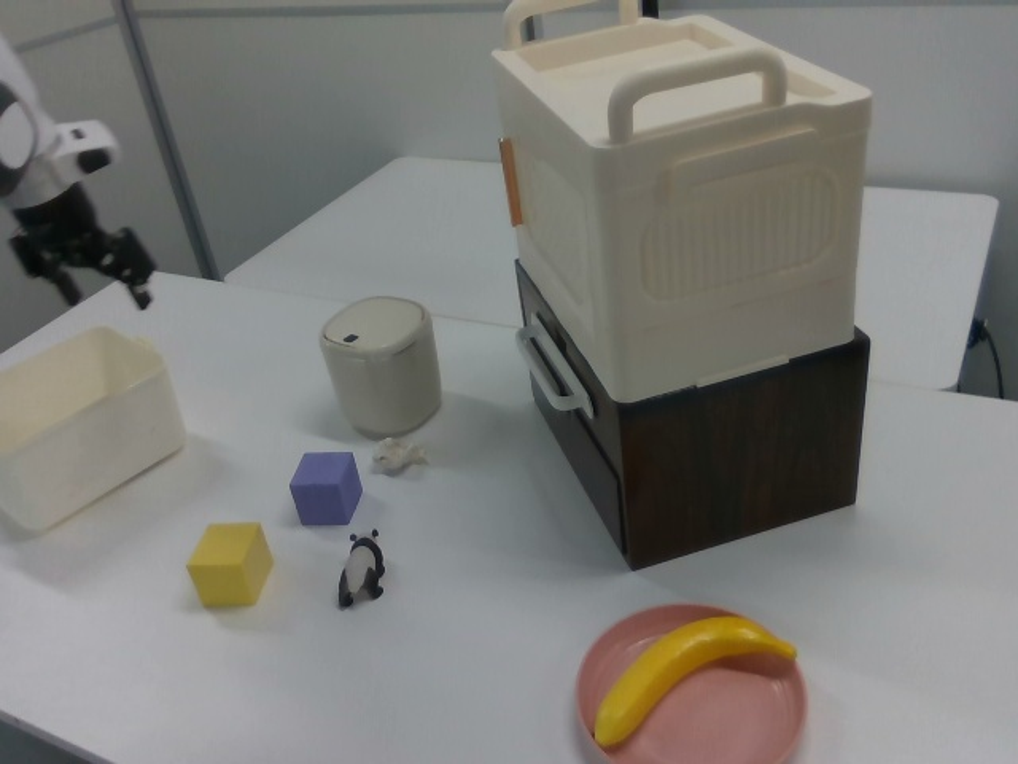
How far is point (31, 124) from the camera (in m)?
0.89
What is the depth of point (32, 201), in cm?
95.6
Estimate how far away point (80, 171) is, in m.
0.97
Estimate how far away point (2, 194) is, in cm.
86.4
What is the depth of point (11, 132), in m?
0.86
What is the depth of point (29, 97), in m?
0.91
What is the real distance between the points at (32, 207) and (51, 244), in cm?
4.1
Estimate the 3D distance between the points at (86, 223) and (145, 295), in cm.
10.6
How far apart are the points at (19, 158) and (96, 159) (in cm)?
11.7
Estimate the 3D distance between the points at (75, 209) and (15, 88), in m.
0.14
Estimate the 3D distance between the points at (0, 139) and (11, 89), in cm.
7.8
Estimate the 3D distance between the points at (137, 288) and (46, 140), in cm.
19.1
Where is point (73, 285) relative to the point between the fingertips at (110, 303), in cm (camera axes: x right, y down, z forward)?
-4.3, -2.0, 0.2
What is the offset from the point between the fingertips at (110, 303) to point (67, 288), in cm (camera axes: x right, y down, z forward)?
-4.6, -1.6, -0.8
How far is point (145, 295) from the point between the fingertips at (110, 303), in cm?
5.9
